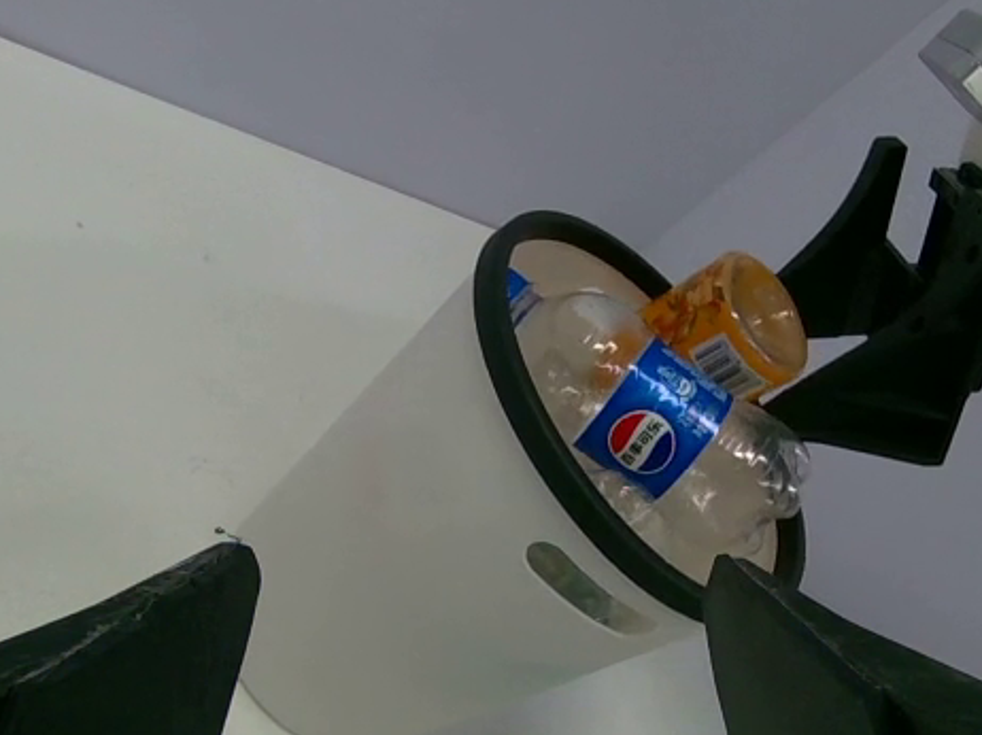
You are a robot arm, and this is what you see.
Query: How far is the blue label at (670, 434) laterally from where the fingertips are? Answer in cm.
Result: right 6.9cm
